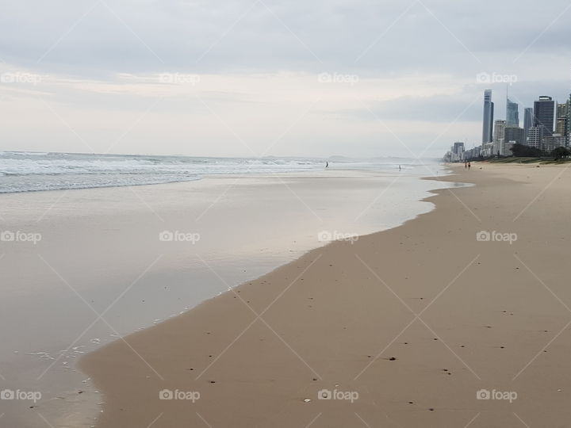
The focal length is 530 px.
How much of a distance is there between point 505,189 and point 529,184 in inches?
198

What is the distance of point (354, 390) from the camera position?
13.1 ft

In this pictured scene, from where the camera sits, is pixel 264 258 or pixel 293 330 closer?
pixel 293 330

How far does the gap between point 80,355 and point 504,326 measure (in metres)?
4.02

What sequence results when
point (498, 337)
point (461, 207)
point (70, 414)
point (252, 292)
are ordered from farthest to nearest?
point (461, 207), point (252, 292), point (498, 337), point (70, 414)

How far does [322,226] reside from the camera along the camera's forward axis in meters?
13.1

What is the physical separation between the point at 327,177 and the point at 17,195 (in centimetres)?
2840

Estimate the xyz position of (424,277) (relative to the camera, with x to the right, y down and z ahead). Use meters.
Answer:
(1.96, 0.90, 7.39)

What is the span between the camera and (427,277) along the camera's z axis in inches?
291

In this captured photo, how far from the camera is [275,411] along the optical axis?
3725 millimetres

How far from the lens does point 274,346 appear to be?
194 inches

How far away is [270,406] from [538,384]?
6.65ft

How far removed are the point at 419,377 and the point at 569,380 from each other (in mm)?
1149

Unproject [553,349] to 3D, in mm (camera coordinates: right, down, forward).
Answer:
(2386, 1211, 4586)

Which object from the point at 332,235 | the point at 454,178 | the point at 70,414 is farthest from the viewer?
the point at 454,178

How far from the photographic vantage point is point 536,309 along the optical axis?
575 cm

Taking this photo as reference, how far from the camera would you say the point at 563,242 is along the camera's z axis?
9937 millimetres

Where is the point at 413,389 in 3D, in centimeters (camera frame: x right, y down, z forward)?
(97, 132, 396)

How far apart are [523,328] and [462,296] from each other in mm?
1254

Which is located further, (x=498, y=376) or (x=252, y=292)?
(x=252, y=292)

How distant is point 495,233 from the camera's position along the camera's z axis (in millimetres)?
11278

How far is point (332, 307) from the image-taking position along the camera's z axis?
6098mm

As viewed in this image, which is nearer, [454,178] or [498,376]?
[498,376]
